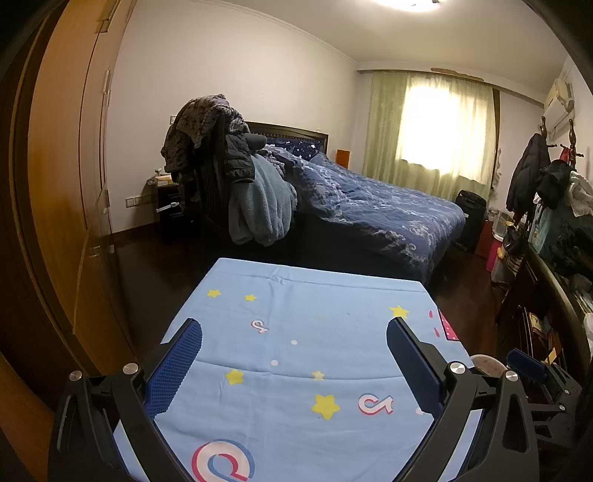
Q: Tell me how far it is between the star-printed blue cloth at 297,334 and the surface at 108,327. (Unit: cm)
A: 46.3 cm
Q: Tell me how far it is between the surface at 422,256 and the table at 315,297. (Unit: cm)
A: 49.4 cm
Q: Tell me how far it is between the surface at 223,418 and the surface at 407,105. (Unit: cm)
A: 386.7 cm
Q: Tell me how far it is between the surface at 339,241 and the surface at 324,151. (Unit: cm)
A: 254.5 cm
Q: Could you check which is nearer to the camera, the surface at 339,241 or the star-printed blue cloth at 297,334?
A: That would be the star-printed blue cloth at 297,334.
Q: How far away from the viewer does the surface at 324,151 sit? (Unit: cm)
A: The surface at 324,151 sits about 302.7 cm away.
